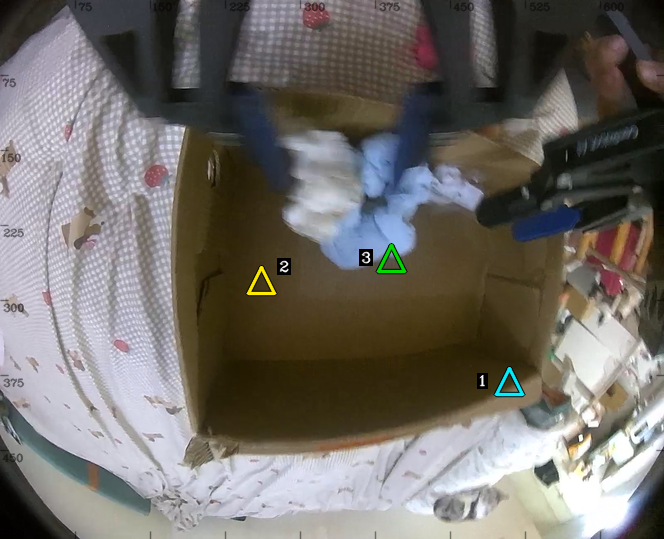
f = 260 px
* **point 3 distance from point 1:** 15.9 centimetres
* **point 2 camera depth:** 20.1 centimetres
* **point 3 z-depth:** 22.4 centimetres
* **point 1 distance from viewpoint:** 16.1 centimetres
